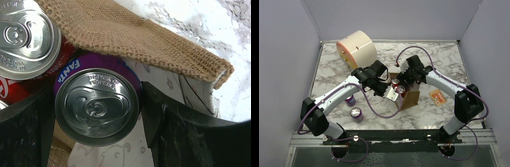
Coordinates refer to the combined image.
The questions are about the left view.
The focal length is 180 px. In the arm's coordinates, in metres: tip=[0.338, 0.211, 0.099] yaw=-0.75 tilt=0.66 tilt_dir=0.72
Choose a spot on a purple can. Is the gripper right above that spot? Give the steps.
Purple can: pixel (91, 89)
Where the gripper would land: (99, 84)
Error right in the picture: about -0.007 m
Error up in the picture: about 0.013 m (as if seen from straight overhead; perspective puts the point's pixel below the landing spot)
Picture right, in the arm's axes = (cos(yaw), sin(yaw)) = (cos(-0.75), sin(-0.75)) = (0.732, -0.682)
Picture up, in the arm's axes = (-sin(yaw), cos(yaw)) = (0.682, 0.732)
Move = error right * picture right + error up * picture up = -0.007 * (0.732, -0.682) + 0.013 * (0.682, 0.732) = (0.004, 0.014) m
Goal = tip + move = (0.338, 0.211) + (0.004, 0.014) = (0.342, 0.225) m
Length of the move = sqrt(0.004^2 + 0.014^2) = 0.015 m
Lined up (within 0.02 m)? 0.015 < 0.02, so yes
